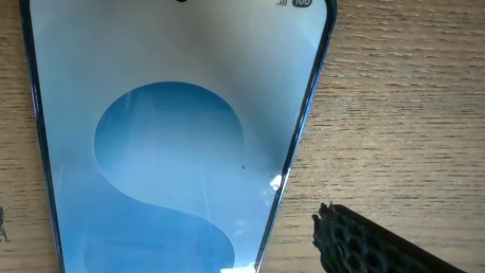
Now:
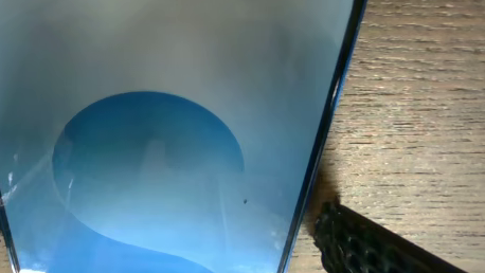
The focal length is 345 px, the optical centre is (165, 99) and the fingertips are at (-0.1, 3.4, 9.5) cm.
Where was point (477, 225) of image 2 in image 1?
[409, 190]
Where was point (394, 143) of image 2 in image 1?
[347, 125]
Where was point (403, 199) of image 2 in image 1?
[355, 169]
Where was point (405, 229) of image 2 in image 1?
[355, 193]
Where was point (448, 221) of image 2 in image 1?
[388, 187]
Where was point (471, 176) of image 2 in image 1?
[404, 151]
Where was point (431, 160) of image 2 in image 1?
[375, 138]
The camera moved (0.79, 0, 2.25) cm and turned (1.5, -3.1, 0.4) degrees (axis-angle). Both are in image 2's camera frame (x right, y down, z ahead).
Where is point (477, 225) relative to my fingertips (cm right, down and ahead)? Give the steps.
Match in image 1: (409, 190)
Lens distortion: small
Corrected for the turn = (409, 190) rotated by (-1.5, 3.1, -0.4) degrees = (441, 202)
Parallax in x = 441 - 477 = -36 px
Pixels from centre = 441 - 165 = 276 px
Depth = (focal length * move right - pixels from centre * move ahead) / parallax = (345 * 0.79 - 276 * 2.25) / (-36) = (272.55 - 621) / (-36) = -348.45 / (-36) = 9.7 cm
Right of the camera = (x - centre x) * depth / focal length = (477 - 165) * 9.7 / 345 = 8.8 cm
Down from the camera = (y - centre y) * depth / focal length = (225 - 99) * 9.7 / 345 = 3.5 cm
From the fingertips = (right, down, depth) - fingertips = (8.8, 3.5, 9.7) - (-0.1, 3.4, 9.5) = (8.9, 0.1, 0.2) cm
Between the fingers? no
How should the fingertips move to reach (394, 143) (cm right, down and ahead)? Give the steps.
Match in image 1: (347, 125)
Lens distortion: small
Corrected for the turn = (347, 125) rotated by (-1.5, 3.1, -0.4) degrees = (372, 134)
Parallax in x = 372 - 394 = -22 px
Pixels from centre = 372 - 165 = 207 px
Depth = (focal length * move right - pixels from centre * move ahead) / parallax = (345 * 0.79 - 207 * 2.25) / (-22) = (272.55 - 465.75) / (-22) = -193.2 / (-22) = 8.8 cm
Right of the camera = (x - centre x) * depth / focal length = (394 - 165) * 8.8 / 345 = 5.8 cm
Down from the camera = (y - centre y) * depth / focal length = (143 - 99) * 8.8 / 345 = 1.1 cm
From the fingertips = (right, down, depth) - fingertips = (5.8, 1.1, 8.8) - (-0.1, 3.4, 9.5) = (5.9, -2.3, -0.7) cm
Between the fingers? no
